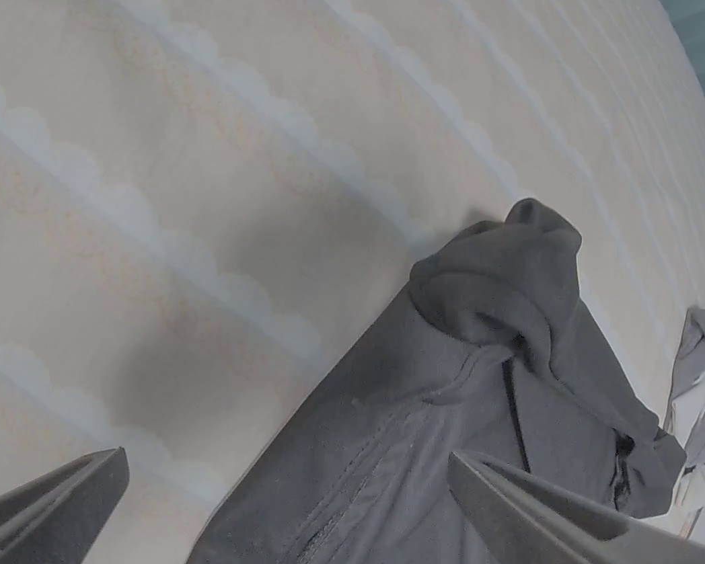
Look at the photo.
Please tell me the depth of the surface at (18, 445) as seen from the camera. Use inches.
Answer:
3.5 in.
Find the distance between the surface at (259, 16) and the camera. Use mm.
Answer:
136 mm.
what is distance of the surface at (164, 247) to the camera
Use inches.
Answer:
4.7 in.
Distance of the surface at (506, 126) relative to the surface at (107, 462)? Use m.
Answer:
0.257 m.
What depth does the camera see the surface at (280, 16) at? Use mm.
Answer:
140 mm.
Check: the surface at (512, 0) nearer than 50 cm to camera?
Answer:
Yes.
